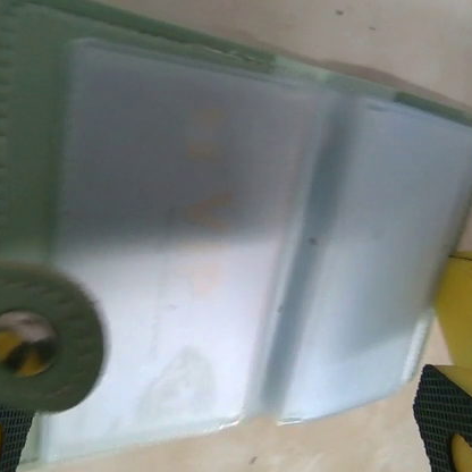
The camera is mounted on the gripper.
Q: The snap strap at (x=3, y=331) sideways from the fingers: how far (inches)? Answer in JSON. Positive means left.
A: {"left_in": 1.2}
